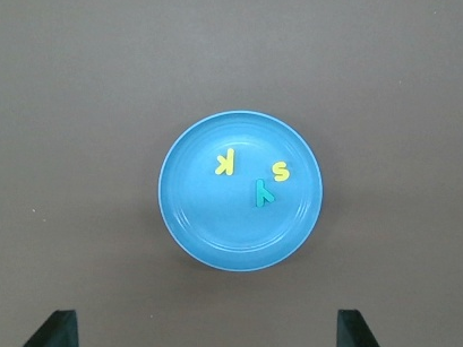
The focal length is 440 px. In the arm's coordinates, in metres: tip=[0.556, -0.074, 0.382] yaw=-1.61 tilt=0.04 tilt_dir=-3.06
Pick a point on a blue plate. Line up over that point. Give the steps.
Blue plate: pixel (239, 185)
Going straight down, the gripper lands at: (227, 166)
Gap right in the picture ≈ 0.014 m
Gap up in the picture ≈ -0.025 m
Picture right, in the arm's axes = (cos(yaw), sin(yaw)) = (cos(-1.61), sin(-1.61)) = (-0.039, -0.999)
Picture up, in the arm's axes = (-sin(yaw), cos(yaw)) = (0.999, -0.039)
Move = gap right × picture right + gap up × picture up = 0.014 × (-0.039, -0.999) + (-0.025) × (0.999, -0.039) = (-0.026, -0.013) m
Target = tip + move = (0.556, -0.074) + (-0.026, -0.013) = (0.530, -0.087) m
Distance to move = √((-0.026)² + (-0.013)²) = 0.029 m
Lined up before moving (within 0.02 m)? 0.029 ≥ 0.02, so no
